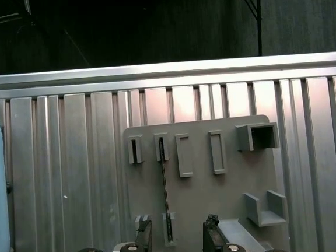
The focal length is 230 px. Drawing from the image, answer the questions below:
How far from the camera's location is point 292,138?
1.105 ft

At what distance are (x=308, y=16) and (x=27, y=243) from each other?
4.927 ft

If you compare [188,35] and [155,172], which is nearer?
[155,172]

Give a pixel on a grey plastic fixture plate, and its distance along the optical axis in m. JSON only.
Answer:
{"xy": [208, 192], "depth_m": 0.321}

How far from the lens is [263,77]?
1.125ft

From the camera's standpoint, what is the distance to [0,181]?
0.29 m

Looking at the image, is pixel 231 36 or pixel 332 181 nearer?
pixel 332 181

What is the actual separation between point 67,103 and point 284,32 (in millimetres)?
1241

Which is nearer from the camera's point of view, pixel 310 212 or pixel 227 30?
pixel 310 212

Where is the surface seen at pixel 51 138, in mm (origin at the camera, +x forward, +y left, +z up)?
(329, 169, -19)

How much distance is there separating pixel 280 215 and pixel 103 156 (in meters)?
0.25

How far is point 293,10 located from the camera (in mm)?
1230

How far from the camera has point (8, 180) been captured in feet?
1.04

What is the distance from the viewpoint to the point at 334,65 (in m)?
0.35

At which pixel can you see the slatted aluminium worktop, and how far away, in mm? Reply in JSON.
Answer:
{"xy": [81, 163], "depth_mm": 326}

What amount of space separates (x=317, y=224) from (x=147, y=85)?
1.036 feet

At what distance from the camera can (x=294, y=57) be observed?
0.34m

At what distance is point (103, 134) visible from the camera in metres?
0.33

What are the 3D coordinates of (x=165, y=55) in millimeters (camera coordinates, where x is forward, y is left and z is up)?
(1187, 14, 361)
